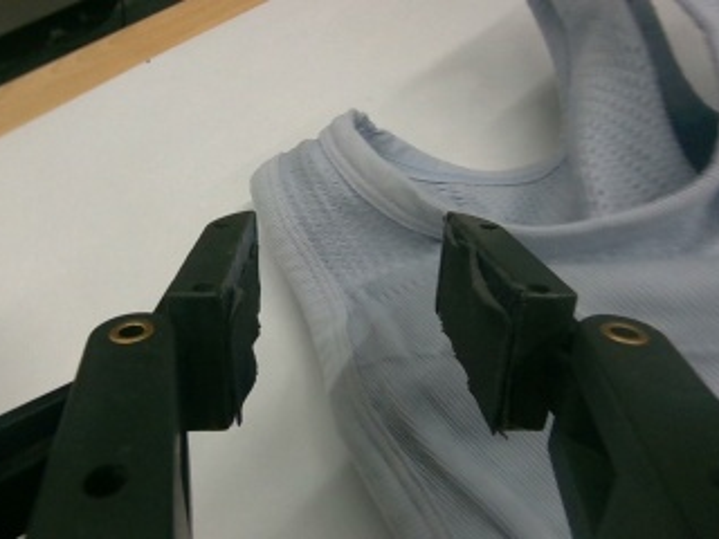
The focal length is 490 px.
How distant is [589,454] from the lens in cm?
6.8

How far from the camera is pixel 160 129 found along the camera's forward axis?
0.799ft

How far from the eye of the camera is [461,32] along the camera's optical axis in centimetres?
28.7

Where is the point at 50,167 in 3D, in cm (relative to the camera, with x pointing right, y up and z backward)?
(-15.4, 5.1, -22.9)

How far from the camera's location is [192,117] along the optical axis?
0.815ft

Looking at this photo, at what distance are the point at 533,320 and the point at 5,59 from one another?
1833 mm

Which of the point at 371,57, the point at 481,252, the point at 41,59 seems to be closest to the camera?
the point at 481,252

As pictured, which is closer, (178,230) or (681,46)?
(178,230)

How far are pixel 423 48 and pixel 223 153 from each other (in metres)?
0.13

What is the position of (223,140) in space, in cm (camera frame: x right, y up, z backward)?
(-6.7, 6.4, -23.5)

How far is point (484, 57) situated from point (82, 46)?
1813 mm

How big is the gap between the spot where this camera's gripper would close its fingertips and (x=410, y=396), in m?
0.04

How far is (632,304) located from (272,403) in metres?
0.11

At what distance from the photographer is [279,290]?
179 millimetres

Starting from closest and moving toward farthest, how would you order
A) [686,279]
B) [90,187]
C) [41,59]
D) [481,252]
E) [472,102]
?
[481,252] → [686,279] → [90,187] → [472,102] → [41,59]

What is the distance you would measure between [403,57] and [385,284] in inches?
6.75

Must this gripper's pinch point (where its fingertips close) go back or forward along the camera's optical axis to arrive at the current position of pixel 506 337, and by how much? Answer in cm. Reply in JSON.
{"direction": "back", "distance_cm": 3.5}

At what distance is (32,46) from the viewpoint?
1485 millimetres

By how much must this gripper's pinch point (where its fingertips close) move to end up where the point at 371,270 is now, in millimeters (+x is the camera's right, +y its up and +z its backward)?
(4, 2, -47)

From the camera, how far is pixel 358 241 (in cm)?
16.3

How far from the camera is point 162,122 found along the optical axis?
0.25 metres

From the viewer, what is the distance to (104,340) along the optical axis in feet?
0.22

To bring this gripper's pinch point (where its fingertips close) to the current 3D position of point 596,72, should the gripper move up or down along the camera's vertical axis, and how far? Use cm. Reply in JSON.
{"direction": "up", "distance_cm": 7.0}

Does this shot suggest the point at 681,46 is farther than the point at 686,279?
Yes

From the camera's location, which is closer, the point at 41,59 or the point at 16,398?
the point at 16,398

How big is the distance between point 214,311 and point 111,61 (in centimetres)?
33.2

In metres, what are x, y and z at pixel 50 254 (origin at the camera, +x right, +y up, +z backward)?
(-0.130, 0.006, -0.194)
